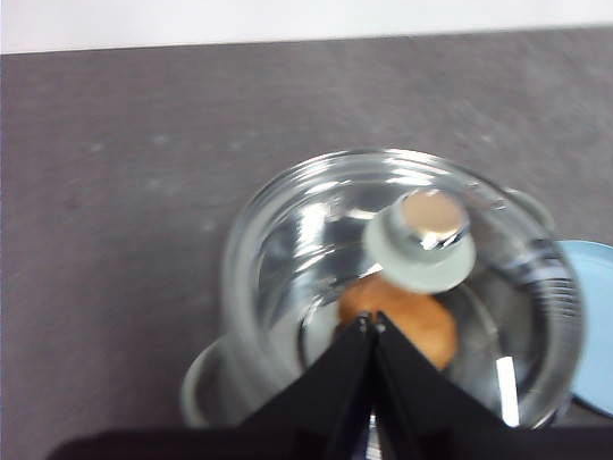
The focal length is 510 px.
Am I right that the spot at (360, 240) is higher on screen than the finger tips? Yes
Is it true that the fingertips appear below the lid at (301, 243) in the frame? Yes
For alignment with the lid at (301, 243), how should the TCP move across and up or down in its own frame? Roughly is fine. Left: 56mm; down: 85mm
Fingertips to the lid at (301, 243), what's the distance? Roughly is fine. Around 279mm
